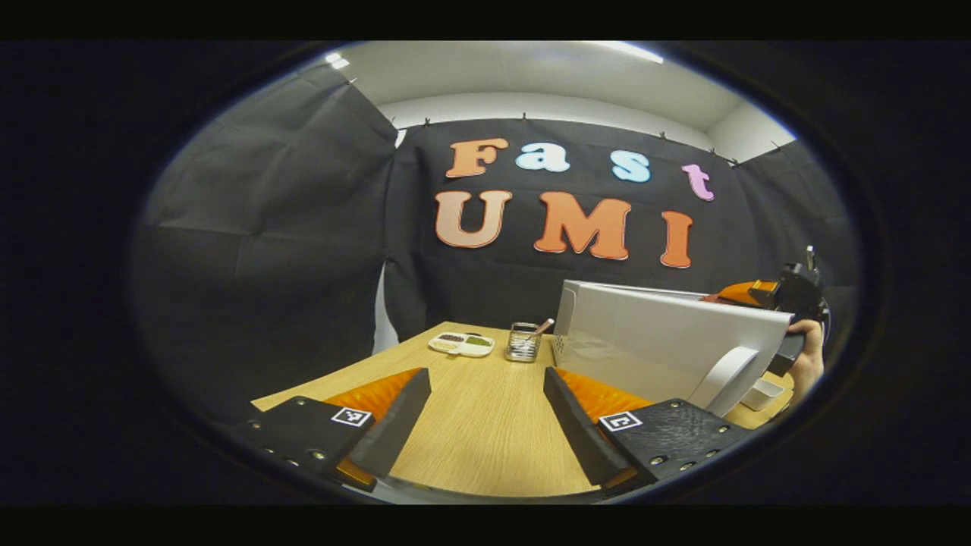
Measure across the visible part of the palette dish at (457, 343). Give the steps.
Physical size ~ 17.1 cm
Edge pixels: (429, 340), (492, 348)
Size in the image = sqrt((492 - 429)**2 + (348 - 340)**2) = 64 px
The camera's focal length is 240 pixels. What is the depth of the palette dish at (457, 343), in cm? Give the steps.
Depth = focal length * physical size / size in the image = 240 * 17.1 / 64 = 64.1 cm
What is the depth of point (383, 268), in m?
1.106
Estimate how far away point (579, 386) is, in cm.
12.5
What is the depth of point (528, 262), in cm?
89.7
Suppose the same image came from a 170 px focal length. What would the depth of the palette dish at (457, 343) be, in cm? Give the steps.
Depth = focal length * physical size / size in the image = 170 * 17.1 / 64 = 45.4 cm
